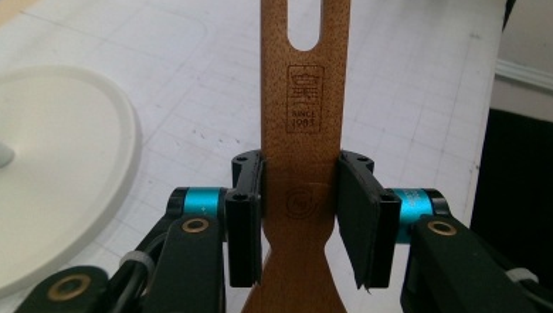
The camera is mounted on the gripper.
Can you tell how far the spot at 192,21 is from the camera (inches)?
The spot at 192,21 sits about 13.3 inches away.
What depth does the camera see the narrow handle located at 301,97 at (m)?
Around 0.092 meters.
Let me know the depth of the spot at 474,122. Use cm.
Roughly 25.9 centimeters.
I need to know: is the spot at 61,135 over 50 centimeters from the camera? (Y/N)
N
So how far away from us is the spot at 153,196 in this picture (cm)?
22.8 centimeters, roughly.
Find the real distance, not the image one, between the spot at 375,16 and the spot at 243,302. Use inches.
I get 12.2 inches.
